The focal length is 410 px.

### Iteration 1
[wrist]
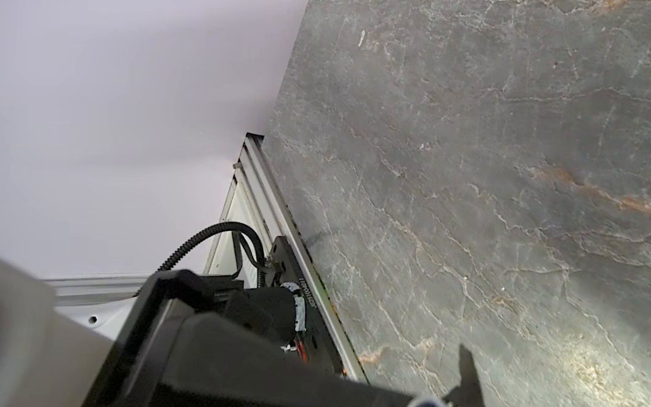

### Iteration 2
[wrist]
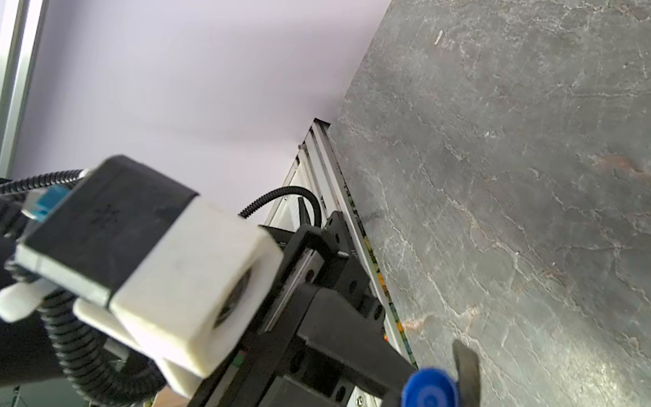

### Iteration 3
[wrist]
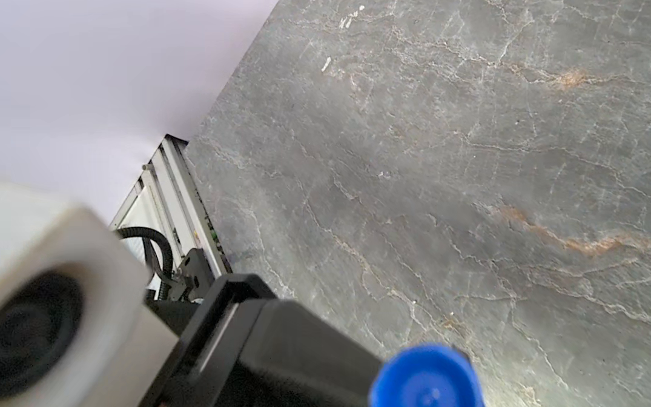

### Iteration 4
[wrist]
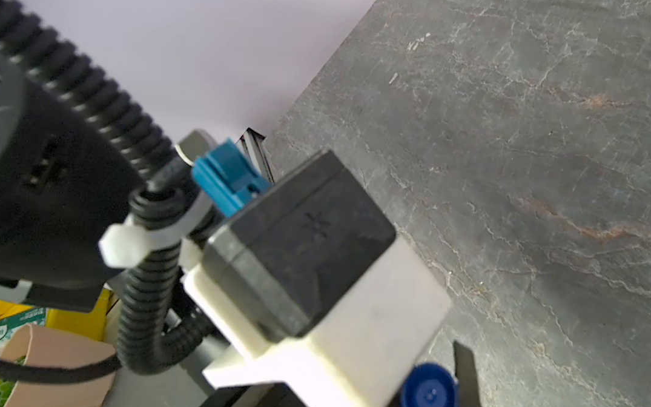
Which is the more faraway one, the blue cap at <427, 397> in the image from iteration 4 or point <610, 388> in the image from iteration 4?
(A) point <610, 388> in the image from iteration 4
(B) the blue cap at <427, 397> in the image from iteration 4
A
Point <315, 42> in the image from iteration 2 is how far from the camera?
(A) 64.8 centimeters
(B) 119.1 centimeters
A
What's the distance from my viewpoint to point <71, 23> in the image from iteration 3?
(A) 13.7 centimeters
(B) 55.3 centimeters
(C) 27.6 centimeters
B
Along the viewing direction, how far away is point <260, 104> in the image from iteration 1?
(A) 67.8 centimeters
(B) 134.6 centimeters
A
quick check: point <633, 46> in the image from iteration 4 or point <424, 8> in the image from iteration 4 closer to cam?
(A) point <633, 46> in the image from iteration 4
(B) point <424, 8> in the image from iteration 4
A
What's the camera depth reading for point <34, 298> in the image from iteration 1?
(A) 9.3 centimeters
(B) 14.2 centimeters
A
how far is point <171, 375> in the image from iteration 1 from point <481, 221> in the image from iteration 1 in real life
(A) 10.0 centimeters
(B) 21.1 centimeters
B
